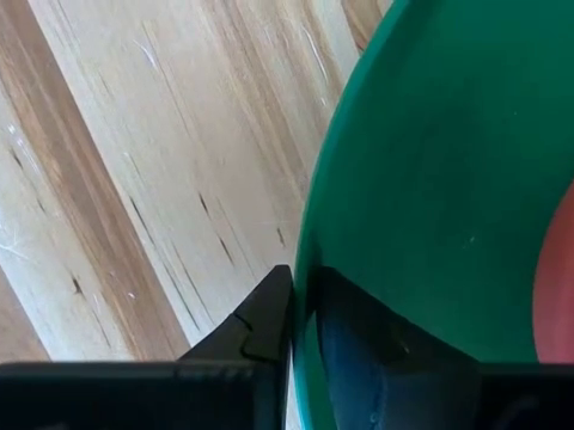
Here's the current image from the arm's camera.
<question>How much distance separates the camera from the plate @ (415, 191)? Round it.</question>
<answer>around 12 cm</answer>
<question>What's the distance to the spot at (398, 158) from the camera position? Round it.</question>
<answer>around 11 cm</answer>
<question>Distance from camera to the spot at (411, 136): does it exceed 21 cm?</question>
<answer>no</answer>
<question>From where this photo was taken, how far away is the spot at (25, 18)? Round it.</question>
<answer>around 11 cm</answer>
